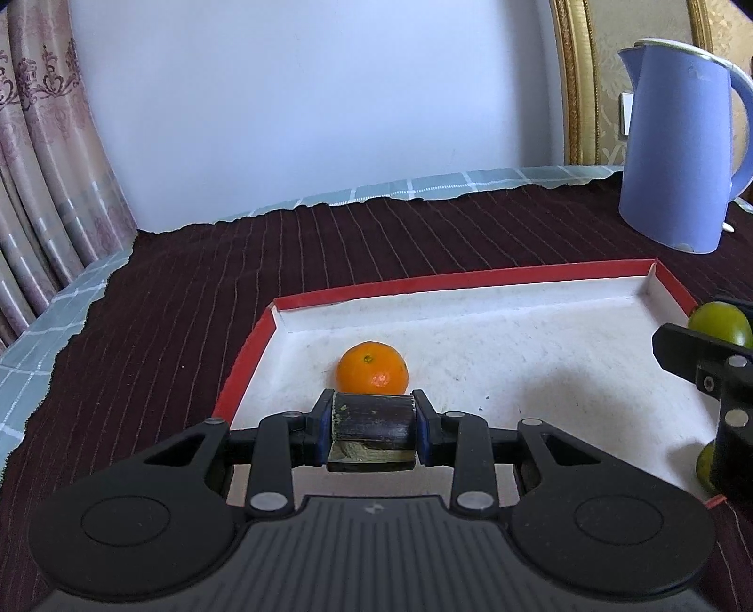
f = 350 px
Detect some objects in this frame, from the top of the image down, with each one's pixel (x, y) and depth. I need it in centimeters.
1. gold frame: [568, 78], 45.7 cm
2. white tray with red rim: [568, 347], 20.8 cm
3. orange fruit: [368, 367], 19.1 cm

